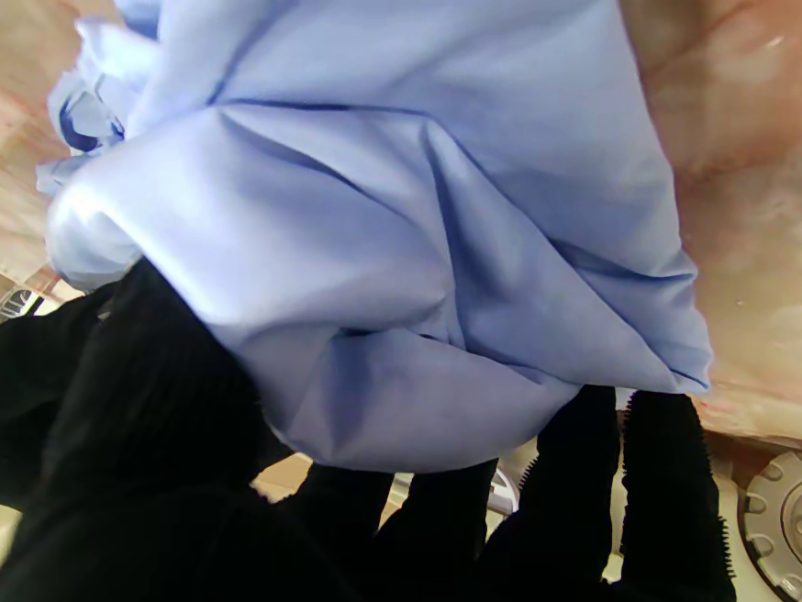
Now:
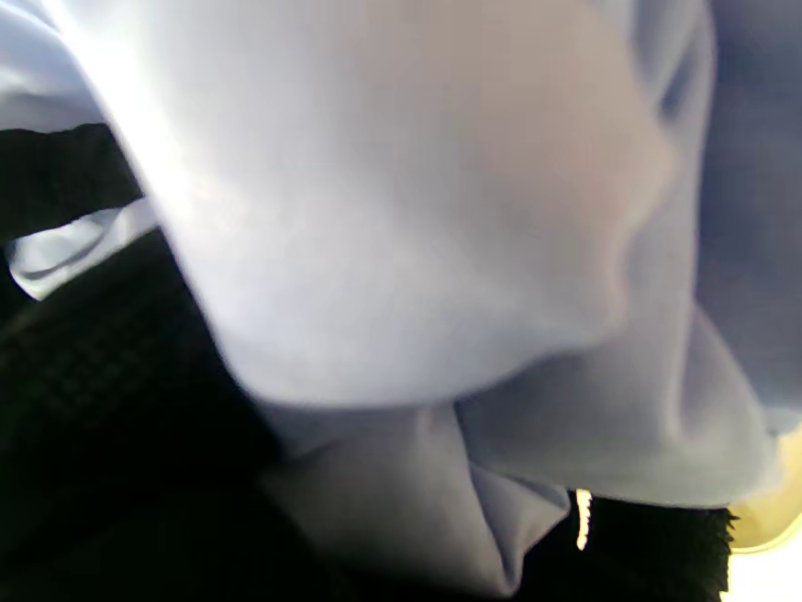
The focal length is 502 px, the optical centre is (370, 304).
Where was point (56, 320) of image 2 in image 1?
on the gripper
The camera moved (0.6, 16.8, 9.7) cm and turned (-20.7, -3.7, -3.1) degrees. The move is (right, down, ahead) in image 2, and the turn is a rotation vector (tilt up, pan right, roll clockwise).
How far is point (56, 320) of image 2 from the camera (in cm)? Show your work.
In image 1: it moves with the camera, so can't triangulate
Depth by eye ≈ 5.6 cm
